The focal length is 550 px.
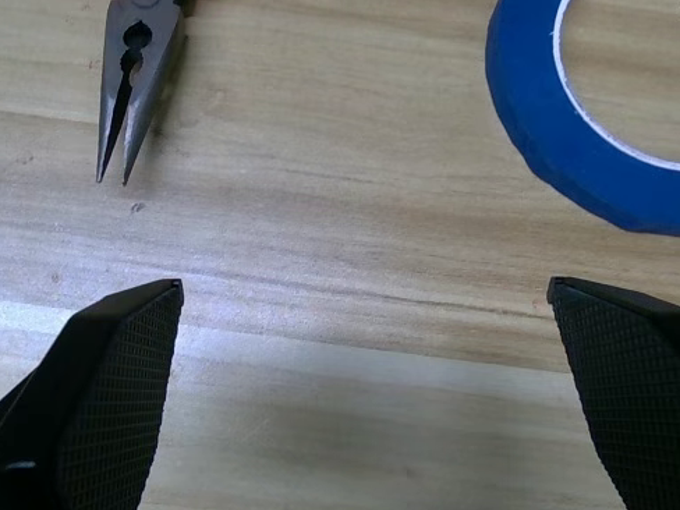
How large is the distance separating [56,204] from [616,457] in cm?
15.8

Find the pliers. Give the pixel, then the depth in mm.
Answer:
[144,38], 164 mm

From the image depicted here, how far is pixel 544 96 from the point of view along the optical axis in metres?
0.17

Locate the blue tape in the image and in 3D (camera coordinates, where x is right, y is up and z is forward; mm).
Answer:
(629, 152), at (89, 32, 172)

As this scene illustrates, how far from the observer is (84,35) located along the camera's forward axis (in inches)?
6.85

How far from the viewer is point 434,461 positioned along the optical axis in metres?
0.16

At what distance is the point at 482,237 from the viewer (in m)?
0.17

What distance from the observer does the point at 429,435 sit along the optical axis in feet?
0.54

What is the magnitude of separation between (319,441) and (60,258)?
95 millimetres

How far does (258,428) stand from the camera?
0.523 feet

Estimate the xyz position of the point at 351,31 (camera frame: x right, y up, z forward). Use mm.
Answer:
(4, 75, 182)

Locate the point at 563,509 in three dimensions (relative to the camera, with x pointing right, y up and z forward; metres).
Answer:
(0.065, -0.075, 0.165)

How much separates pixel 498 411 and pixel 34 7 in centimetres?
19.8

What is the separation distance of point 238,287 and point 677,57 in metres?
0.17

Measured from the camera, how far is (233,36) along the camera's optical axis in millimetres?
177

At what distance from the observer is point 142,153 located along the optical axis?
0.553 ft
